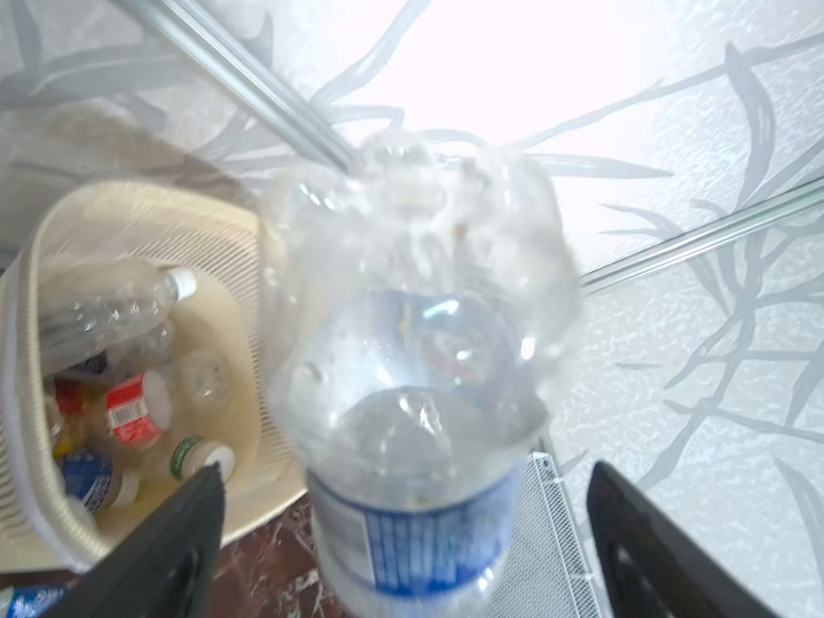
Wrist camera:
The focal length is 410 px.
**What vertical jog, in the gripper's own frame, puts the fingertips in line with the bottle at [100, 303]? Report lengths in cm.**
11.2 centimeters down

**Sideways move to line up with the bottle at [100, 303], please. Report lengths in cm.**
26.9 centimeters to the left

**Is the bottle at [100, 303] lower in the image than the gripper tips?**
no

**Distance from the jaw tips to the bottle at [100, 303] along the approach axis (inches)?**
9.9 inches

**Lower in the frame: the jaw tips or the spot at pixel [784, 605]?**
the spot at pixel [784, 605]

